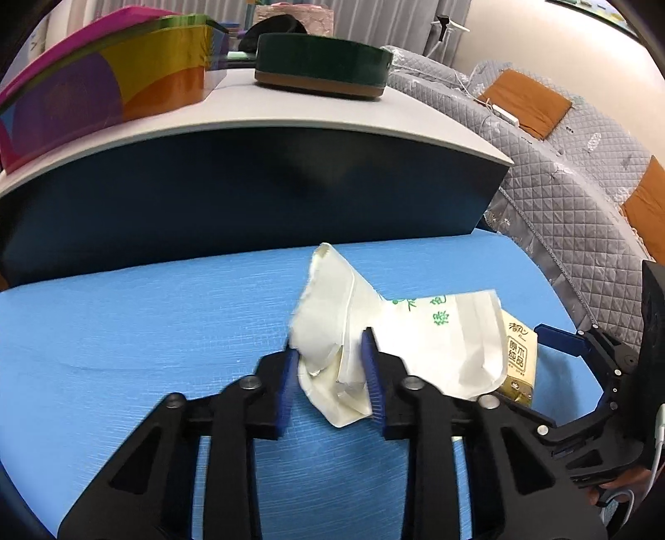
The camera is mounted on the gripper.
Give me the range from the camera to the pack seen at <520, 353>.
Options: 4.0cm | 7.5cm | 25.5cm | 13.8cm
13.8cm
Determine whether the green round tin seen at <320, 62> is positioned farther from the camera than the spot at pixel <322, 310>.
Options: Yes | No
Yes
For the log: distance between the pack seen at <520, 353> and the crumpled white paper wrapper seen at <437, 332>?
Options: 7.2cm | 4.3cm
7.2cm
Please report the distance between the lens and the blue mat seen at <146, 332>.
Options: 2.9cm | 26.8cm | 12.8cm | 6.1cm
12.8cm
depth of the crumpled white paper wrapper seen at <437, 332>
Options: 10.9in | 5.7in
5.7in
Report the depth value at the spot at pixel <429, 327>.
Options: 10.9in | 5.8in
5.8in
